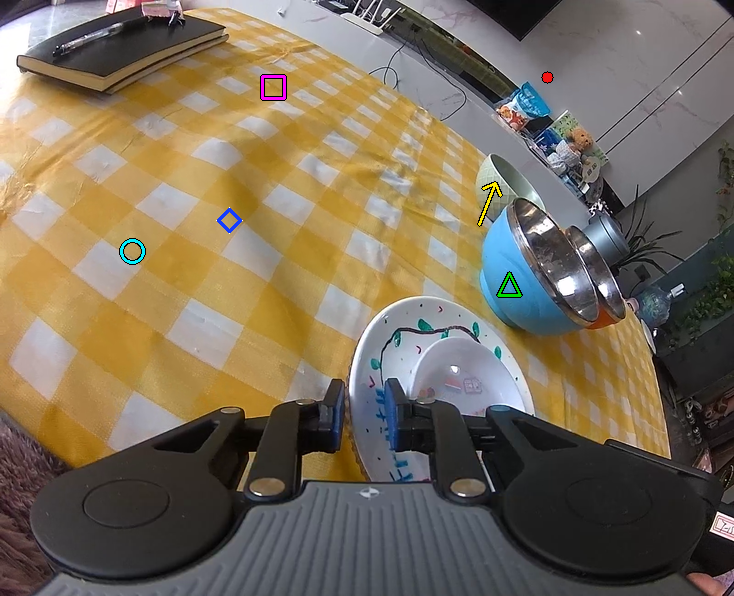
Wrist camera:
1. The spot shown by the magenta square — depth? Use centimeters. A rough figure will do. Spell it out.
Twenty-eight centimetres
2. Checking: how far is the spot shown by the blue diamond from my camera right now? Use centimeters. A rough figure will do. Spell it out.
Eighteen centimetres
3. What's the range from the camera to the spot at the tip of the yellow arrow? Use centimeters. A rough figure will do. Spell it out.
Thirty-three centimetres
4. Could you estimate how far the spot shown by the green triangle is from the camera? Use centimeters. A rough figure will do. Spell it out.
Twenty-four centimetres
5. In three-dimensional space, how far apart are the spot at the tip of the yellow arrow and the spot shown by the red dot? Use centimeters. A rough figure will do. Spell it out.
One hundred fifty-one centimetres
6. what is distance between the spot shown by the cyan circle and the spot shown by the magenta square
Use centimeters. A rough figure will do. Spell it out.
Twenty-four centimetres
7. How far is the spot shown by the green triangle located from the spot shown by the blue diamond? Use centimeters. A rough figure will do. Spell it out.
Twenty centimetres
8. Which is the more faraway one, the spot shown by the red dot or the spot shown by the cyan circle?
The spot shown by the red dot
